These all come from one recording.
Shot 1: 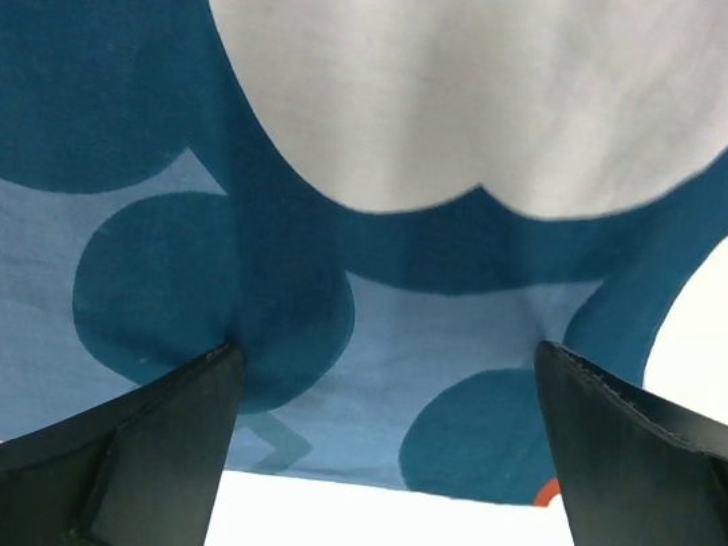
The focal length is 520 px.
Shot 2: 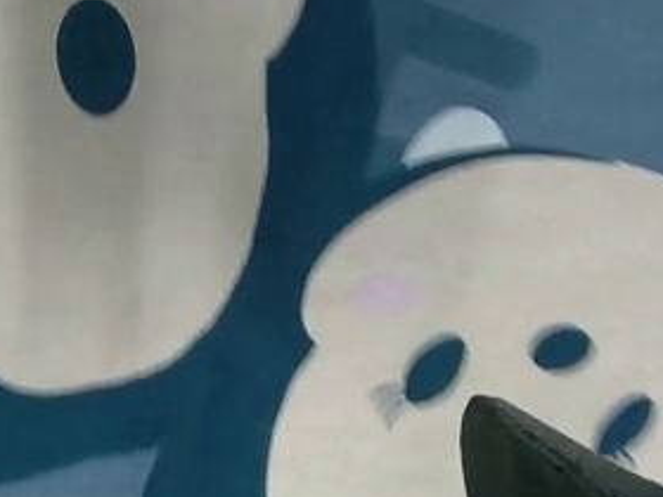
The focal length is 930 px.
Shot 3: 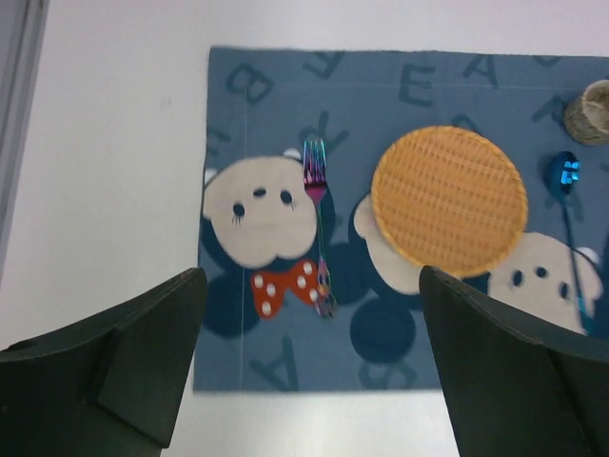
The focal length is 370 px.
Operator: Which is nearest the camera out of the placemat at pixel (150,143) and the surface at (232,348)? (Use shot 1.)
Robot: the placemat at pixel (150,143)
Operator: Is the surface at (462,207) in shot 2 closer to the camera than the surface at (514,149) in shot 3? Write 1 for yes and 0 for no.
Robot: 1
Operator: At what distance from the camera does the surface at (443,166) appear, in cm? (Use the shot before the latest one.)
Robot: 18.8 centimeters
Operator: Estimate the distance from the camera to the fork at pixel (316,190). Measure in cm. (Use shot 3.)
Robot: 43.5 centimeters
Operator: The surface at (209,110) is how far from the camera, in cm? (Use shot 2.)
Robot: 16.8 centimeters
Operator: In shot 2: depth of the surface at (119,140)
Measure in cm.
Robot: 16.6 centimeters
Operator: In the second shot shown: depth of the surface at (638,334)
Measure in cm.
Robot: 22.3 centimeters
